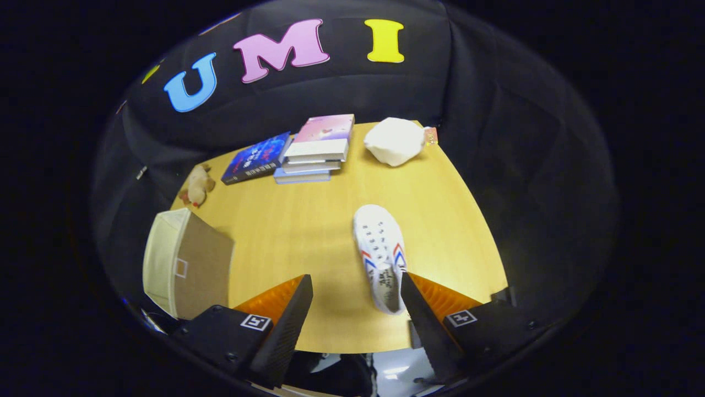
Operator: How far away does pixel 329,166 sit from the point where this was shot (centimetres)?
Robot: 45.4 cm.
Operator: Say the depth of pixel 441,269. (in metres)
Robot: 0.292 m.
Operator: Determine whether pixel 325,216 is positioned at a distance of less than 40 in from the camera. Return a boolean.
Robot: True
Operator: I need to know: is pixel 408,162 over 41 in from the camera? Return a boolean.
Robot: False
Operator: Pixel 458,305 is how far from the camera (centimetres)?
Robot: 8.1 cm.
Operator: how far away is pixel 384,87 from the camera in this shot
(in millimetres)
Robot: 612 mm.
